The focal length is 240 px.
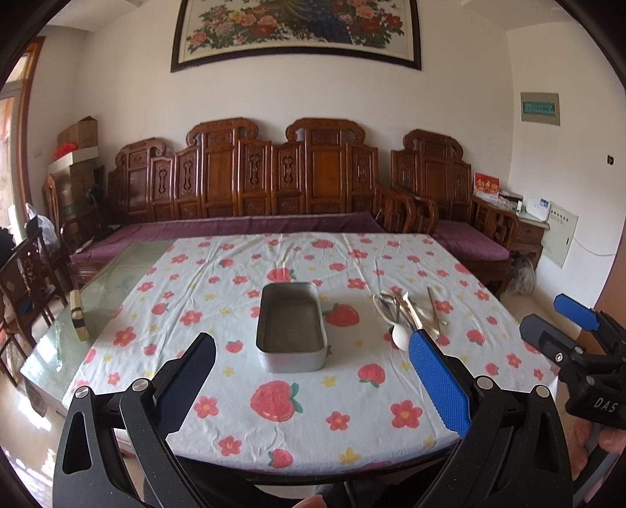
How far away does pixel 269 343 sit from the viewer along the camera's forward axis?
1.469 feet

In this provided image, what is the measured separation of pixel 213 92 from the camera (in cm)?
122.3

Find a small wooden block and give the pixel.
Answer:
(78,313)

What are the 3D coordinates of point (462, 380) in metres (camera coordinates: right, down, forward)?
(0.055, 0.042, 0.069)

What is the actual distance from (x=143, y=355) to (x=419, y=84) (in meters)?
2.046

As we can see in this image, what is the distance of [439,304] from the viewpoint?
0.554m

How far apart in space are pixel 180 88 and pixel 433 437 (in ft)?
6.877

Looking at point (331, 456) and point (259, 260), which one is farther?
point (259, 260)

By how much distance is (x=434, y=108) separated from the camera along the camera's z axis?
4.319ft

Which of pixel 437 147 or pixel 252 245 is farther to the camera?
pixel 437 147

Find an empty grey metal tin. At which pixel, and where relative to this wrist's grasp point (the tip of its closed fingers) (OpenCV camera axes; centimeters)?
[292,327], offset (-4.3, 9.4, 35.8)

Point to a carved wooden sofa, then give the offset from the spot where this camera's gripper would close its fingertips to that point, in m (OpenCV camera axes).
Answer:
[250,188], offset (-0.399, -0.538, 1.333)

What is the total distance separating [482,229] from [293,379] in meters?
1.667

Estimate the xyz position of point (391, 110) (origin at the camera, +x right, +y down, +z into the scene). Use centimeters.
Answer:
(54.4, -107.0, 134.3)

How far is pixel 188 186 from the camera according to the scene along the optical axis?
143.2cm

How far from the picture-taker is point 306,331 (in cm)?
47.8

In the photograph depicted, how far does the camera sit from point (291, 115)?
1.352 m

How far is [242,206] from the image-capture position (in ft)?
4.898

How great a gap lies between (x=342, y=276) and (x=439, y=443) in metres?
0.493

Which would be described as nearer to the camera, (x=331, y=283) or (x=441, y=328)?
(x=441, y=328)
